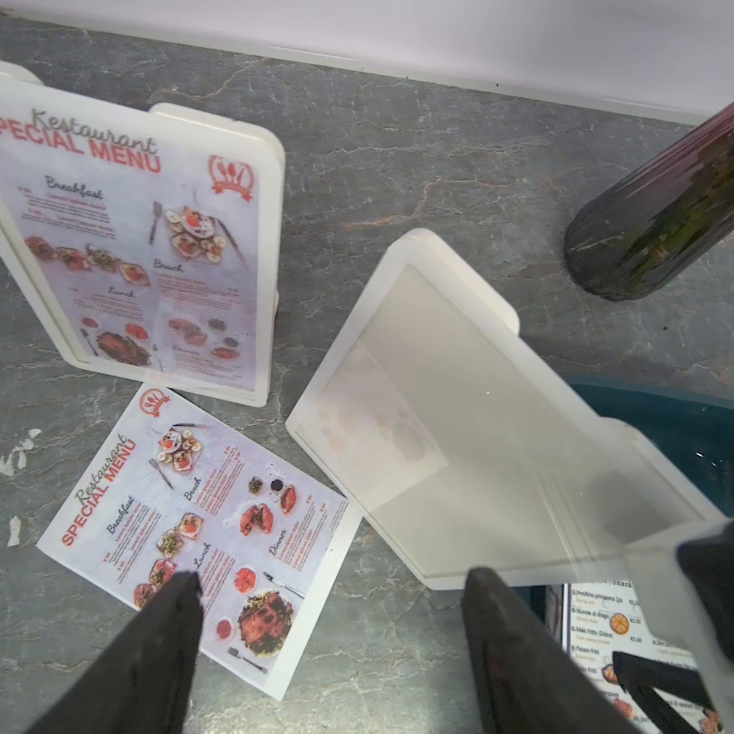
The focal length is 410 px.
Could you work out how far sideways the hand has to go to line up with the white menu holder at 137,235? left 9.9 centimeters
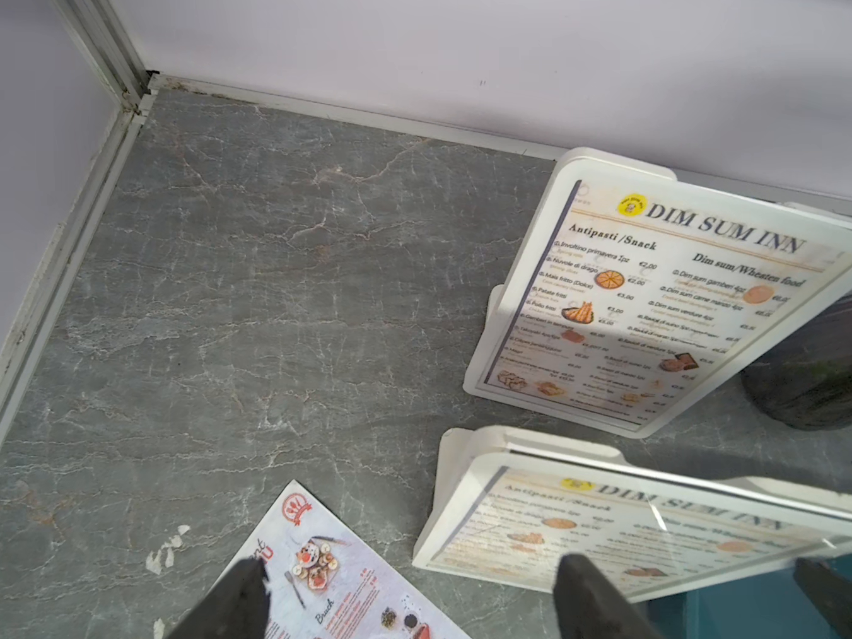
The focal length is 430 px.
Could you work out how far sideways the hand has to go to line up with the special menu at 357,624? left 3.5 centimeters
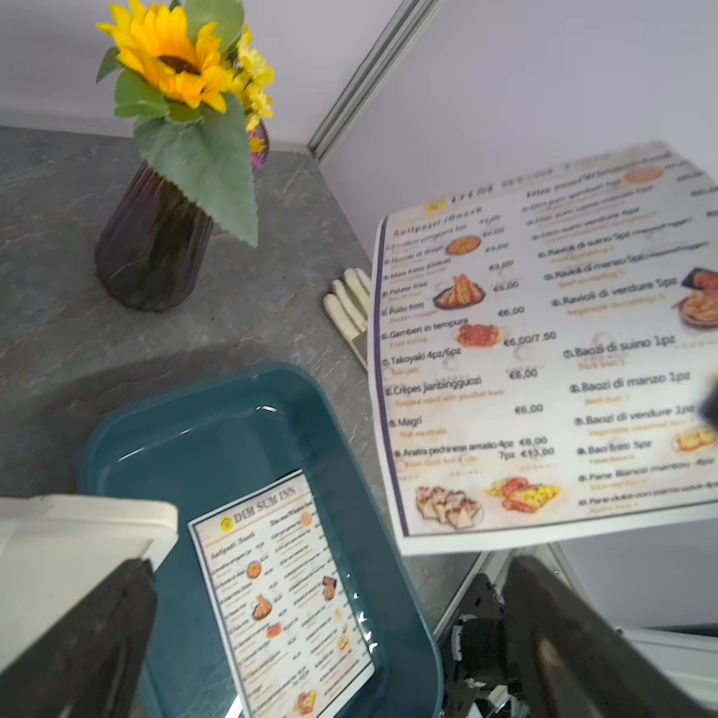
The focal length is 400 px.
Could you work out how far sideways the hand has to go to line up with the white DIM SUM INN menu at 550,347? right 8.1 centimeters
